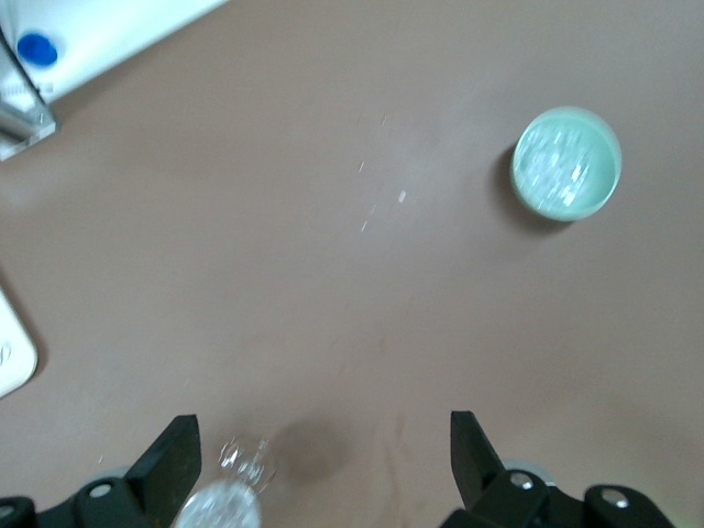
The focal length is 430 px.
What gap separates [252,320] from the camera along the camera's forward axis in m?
0.56

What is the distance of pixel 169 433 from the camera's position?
0.434ft

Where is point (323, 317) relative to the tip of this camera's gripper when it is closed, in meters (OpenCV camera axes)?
(-0.029, 0.008, 0.396)

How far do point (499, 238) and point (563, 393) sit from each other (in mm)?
225

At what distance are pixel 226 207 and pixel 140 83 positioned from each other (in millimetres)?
203

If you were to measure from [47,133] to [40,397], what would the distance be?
0.34m

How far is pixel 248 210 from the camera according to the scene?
1.840 feet

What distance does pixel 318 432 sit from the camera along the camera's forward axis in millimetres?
552

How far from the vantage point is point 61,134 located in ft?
1.82

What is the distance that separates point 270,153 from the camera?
566 mm

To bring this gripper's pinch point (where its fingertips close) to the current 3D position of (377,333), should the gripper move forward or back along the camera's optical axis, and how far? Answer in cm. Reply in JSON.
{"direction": "forward", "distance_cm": 39.8}

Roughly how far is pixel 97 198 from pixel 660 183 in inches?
30.10

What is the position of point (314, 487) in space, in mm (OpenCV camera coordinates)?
(-52, 288, 549)

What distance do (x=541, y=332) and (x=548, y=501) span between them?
516 millimetres

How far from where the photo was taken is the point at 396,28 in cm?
58.1

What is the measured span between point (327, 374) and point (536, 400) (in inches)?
11.08

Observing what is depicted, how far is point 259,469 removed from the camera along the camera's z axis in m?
0.55

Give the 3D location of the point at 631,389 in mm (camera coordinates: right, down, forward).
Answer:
(377, 169, 573)

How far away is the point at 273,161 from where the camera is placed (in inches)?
22.26

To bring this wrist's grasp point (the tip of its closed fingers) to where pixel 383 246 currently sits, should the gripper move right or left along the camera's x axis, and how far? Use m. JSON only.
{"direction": "right", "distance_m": 0.049}

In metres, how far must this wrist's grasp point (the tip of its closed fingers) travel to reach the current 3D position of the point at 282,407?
0.42

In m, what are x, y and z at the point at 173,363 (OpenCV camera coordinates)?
(-0.235, 0.127, 0.549)
